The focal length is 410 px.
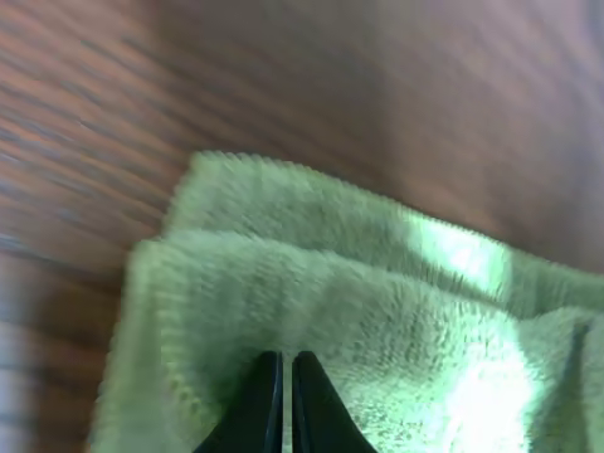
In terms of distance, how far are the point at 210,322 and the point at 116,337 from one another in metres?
0.025

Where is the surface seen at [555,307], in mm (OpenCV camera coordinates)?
(96, 31, 157)

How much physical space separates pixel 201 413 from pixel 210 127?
0.225ft

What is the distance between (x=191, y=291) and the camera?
0.279 feet

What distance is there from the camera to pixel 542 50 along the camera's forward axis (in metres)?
0.175

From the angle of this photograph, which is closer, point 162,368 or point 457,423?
point 162,368

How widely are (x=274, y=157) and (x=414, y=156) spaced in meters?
0.052

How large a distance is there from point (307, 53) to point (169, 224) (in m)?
0.064

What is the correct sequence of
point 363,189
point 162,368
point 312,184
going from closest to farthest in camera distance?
point 162,368, point 312,184, point 363,189

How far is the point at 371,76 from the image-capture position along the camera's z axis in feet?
0.430

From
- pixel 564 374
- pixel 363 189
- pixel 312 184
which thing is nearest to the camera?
pixel 312 184

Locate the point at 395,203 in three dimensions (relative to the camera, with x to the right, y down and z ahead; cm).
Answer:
(2.7, -0.7, 12.2)

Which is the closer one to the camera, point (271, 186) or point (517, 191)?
point (271, 186)

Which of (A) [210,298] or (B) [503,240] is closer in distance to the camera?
(A) [210,298]

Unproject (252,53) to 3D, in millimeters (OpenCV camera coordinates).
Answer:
(-14, -47, 111)

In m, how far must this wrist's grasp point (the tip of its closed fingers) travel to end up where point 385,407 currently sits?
0.033

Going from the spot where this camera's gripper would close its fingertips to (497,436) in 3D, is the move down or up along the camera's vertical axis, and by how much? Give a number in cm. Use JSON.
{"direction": "down", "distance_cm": 3.3}

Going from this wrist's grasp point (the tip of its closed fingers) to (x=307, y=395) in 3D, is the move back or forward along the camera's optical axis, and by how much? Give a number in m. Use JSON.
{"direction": "back", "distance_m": 0.025}

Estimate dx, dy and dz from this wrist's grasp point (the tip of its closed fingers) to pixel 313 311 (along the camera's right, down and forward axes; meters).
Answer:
(0.008, -0.014, 0.003)

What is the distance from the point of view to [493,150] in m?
0.159

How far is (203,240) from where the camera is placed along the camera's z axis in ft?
0.296

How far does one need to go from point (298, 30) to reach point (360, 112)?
30 mm

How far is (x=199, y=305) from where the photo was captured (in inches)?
3.37

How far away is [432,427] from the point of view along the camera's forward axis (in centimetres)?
11.8

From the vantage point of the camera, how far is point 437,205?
14.4 cm

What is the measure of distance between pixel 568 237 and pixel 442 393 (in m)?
0.109

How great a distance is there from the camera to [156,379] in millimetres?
88
